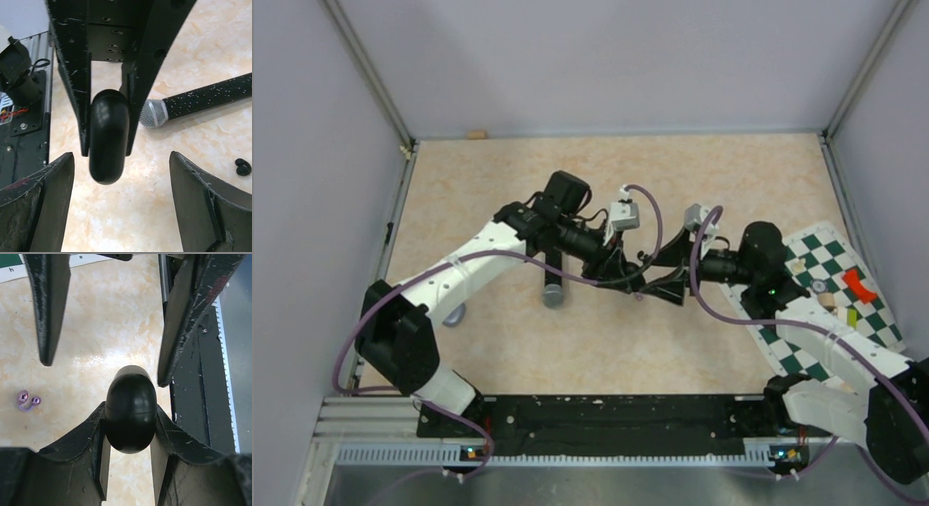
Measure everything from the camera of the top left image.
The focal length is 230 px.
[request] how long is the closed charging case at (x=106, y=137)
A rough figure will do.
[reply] I'd say 62 mm.
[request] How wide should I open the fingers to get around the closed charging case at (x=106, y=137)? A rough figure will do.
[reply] About 24 mm across.
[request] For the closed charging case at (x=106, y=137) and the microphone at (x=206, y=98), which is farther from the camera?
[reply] The microphone, by depth.
